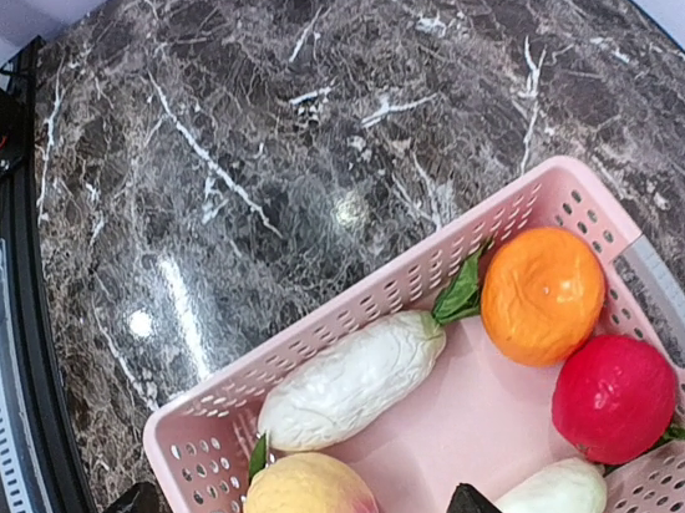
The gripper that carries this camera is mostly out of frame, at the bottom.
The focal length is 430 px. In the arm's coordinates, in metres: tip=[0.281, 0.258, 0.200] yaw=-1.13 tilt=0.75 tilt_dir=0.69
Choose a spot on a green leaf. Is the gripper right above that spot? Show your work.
Green leaf: at (259, 457)
Going straight down, the gripper lands at: (370, 446)
Offset right in the image ≈ -0.064 m
Offset up in the image ≈ -0.004 m
Image right, in the arm's axes = (cos(yaw), sin(yaw)) = (cos(-1.13), sin(-1.13)) = (0.427, -0.904)
Image up, in the arm's axes = (-sin(yaw), cos(yaw)) = (0.904, 0.427)
Move = offset right * image right + offset up * image up = -0.064 * (0.427, -0.904) + (-0.004) * (0.904, 0.427) = (-0.031, 0.056) m
New position = tip + move = (0.281, 0.258) + (-0.031, 0.056) = (0.250, 0.314) m
Distance to move = sqrt((-0.031)^2 + 0.056^2) = 0.064 m
Lined up (within 0.02 m)? 0.064 >= 0.02, so no
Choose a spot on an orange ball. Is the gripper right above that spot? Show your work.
Orange ball: at (542, 301)
Going straight down, the gripper lands at: (370, 446)
Offset right in the image ≈ 0.105 m
Offset up in the image ≈ 0.077 m
Image right, in the arm's axes = (cos(yaw), sin(yaw)) = (cos(-1.13), sin(-1.13)) = (0.427, -0.904)
Image up, in the arm's axes = (-sin(yaw), cos(yaw)) = (0.904, 0.427)
Move = offset right * image right + offset up * image up = 0.105 * (0.427, -0.904) + 0.077 * (0.904, 0.427) = (0.114, -0.062) m
New position = tip + move = (0.281, 0.258) + (0.114, -0.062) = (0.395, 0.196) m
Distance to move = sqrt(0.114^2 + (-0.062)^2) = 0.130 m
Lined up (within 0.02 m)? 0.130 >= 0.02, so no
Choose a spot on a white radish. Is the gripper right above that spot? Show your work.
White radish: at (340, 391)
Going straight down, the gripper lands at: (370, 446)
Offset right in the image ≈ -0.012 m
Offset up in the image ≈ 0.036 m
Image right, in the arm's axes = (cos(yaw), sin(yaw)) = (cos(-1.13), sin(-1.13)) = (0.427, -0.904)
Image up, in the arm's axes = (-sin(yaw), cos(yaw)) = (0.904, 0.427)
Move = offset right * image right + offset up * image up = -0.012 * (0.427, -0.904) + 0.036 * (0.904, 0.427) = (0.027, 0.026) m
New position = tip + move = (0.281, 0.258) + (0.027, 0.026) = (0.308, 0.284) m
Distance to move = sqrt(0.027^2 + 0.026^2) = 0.037 m
Lined up (within 0.02 m)? 0.037 >= 0.02, so no
